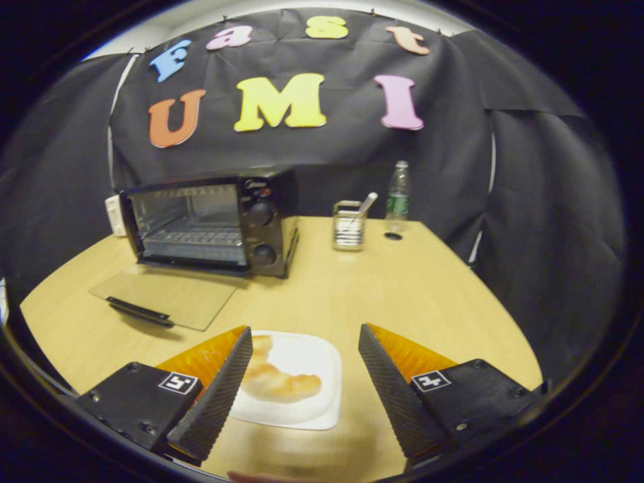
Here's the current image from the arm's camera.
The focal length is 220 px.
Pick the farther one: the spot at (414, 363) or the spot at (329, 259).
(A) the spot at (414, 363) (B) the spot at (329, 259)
(B)
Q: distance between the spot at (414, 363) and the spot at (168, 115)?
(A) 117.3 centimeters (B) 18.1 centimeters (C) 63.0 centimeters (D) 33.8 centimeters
(A)
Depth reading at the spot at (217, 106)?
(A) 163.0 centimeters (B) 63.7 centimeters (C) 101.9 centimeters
(B)
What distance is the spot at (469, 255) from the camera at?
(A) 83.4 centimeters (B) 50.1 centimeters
(A)
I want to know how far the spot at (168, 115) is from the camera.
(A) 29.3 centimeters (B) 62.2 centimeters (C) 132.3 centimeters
(B)
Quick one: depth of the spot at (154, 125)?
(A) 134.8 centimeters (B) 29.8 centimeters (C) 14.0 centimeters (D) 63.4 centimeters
(D)
